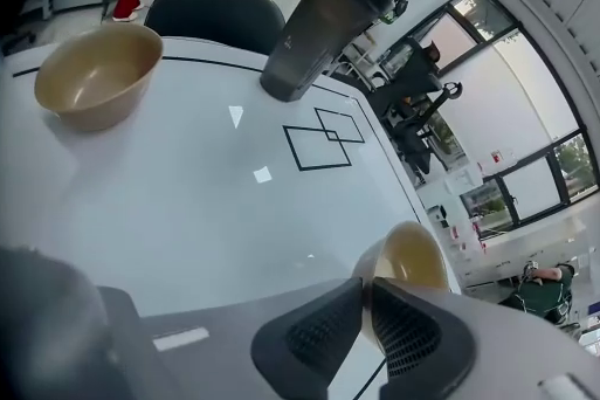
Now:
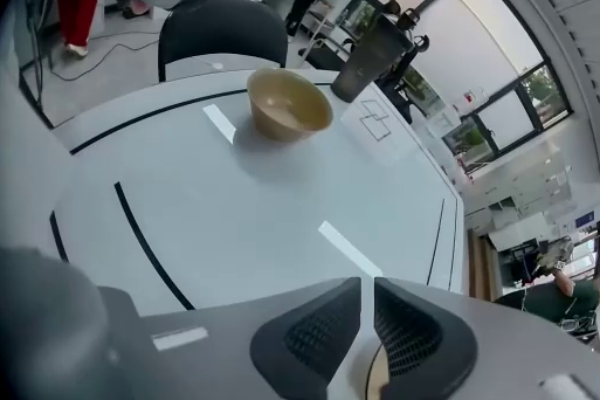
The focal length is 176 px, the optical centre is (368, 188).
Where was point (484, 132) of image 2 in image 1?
[507, 198]
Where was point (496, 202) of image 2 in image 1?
[506, 278]
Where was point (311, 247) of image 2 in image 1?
out of view
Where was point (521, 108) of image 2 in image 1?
[549, 176]
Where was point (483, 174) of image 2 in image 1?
[498, 244]
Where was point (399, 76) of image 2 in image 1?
[423, 122]
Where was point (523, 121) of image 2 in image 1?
[549, 191]
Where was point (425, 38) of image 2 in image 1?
[458, 85]
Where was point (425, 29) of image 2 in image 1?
[460, 79]
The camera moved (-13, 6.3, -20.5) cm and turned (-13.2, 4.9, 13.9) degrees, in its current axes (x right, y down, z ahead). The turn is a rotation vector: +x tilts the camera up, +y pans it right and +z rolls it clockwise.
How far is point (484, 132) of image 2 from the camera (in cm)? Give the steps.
In image 1: (507, 198)
Lens distortion: too large to triangulate
Depth ≈ 257.4 cm
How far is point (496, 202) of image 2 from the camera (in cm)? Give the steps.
In image 1: (506, 278)
Lens distortion: too large to triangulate
Depth ≈ 250.4 cm
